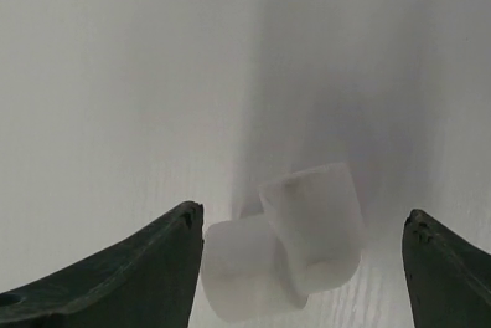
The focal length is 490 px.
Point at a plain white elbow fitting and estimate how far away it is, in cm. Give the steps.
Position in the image: (275, 257)
Edges: (265, 183), (297, 309)
Apparent size = √((297 - 265)² + (309 - 183)²) = 130 px
True size ≈ 4.5 cm
Depth = focal length × true size / apparent size = 490 × 4.5 / 130 = 17.0 cm
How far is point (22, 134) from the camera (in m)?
0.215
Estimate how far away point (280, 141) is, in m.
0.191
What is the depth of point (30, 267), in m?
0.225
